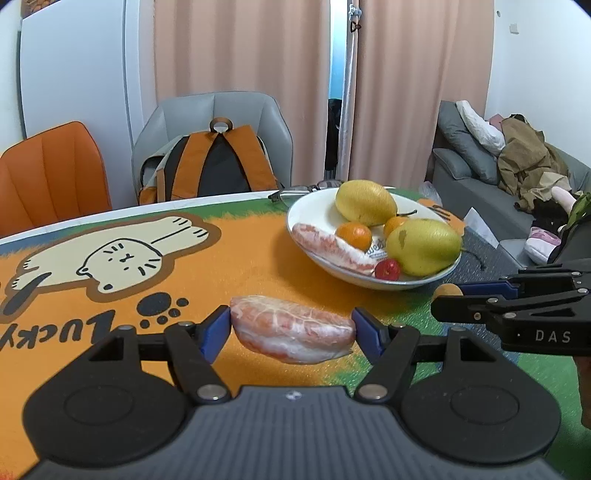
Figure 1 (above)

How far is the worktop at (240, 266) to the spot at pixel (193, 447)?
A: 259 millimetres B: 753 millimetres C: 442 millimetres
A
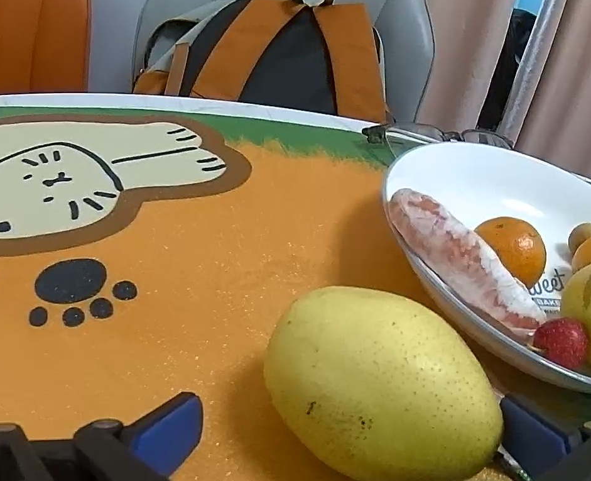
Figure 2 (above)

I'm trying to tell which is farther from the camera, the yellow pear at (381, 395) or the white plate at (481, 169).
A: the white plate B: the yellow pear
A
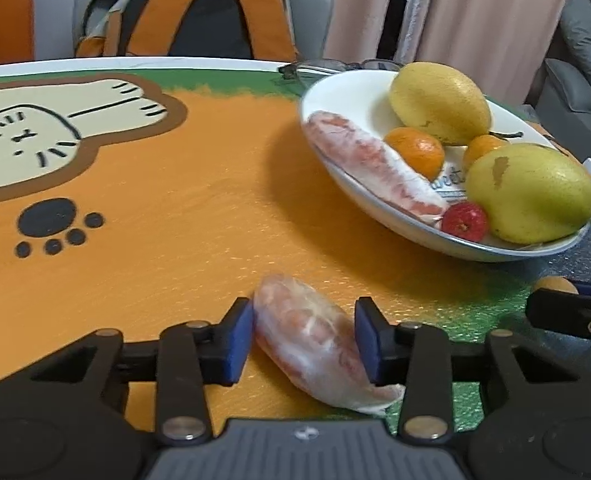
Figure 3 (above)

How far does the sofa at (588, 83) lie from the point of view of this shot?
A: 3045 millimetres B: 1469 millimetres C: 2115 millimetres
B
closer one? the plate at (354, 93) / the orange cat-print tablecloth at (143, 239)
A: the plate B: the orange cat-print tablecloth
B
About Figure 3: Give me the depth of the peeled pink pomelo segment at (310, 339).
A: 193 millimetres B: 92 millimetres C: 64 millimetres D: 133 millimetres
D
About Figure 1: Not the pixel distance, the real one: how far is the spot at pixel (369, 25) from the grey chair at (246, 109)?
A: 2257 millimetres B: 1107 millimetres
B
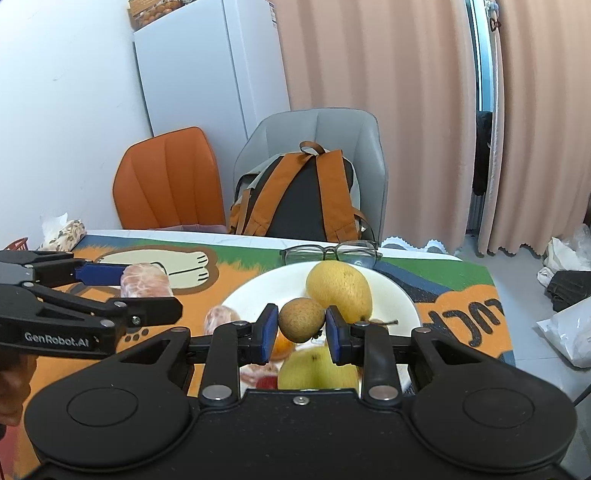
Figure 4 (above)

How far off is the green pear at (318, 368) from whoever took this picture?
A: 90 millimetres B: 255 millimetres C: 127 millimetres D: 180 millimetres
D
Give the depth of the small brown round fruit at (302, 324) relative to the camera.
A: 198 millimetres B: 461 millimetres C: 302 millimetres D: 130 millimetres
D
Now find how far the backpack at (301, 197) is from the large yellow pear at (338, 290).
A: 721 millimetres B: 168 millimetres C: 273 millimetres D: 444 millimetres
D
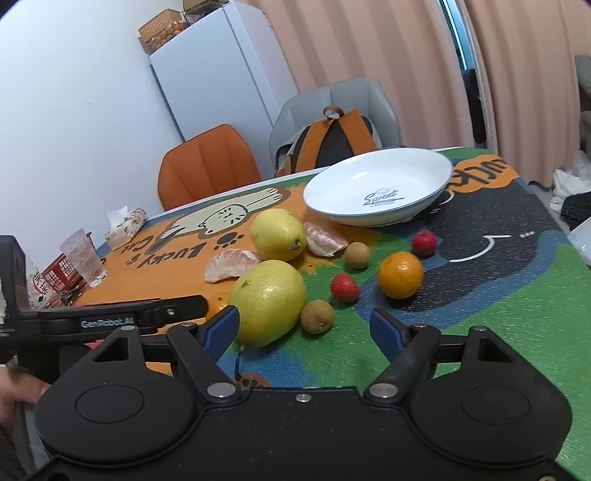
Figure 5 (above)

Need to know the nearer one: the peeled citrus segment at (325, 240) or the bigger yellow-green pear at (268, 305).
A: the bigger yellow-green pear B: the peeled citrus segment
A
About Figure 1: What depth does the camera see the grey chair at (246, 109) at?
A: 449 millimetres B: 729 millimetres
B
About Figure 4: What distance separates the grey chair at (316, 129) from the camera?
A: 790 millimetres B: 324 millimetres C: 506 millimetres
A
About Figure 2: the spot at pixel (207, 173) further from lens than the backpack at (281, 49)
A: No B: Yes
A
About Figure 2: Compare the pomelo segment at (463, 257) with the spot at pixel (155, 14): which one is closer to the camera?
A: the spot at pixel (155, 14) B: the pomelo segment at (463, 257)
B
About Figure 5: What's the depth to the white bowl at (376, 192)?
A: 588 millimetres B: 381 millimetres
B
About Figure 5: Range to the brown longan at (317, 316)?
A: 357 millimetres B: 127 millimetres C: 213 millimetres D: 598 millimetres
C
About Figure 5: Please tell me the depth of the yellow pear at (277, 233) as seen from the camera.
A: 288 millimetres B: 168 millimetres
A
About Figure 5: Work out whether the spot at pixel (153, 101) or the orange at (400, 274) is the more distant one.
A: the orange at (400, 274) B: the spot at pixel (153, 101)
B
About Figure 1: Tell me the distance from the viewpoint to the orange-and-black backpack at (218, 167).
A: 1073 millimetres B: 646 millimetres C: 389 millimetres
B
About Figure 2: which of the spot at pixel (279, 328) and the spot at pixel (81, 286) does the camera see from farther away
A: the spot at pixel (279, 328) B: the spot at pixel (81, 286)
B
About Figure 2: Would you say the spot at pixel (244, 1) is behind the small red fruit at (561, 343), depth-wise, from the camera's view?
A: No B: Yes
B
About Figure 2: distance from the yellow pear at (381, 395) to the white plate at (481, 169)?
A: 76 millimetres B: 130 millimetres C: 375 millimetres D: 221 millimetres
D
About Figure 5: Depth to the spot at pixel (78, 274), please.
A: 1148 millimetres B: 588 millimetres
B
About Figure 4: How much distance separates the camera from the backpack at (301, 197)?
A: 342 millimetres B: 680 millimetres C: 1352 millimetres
B
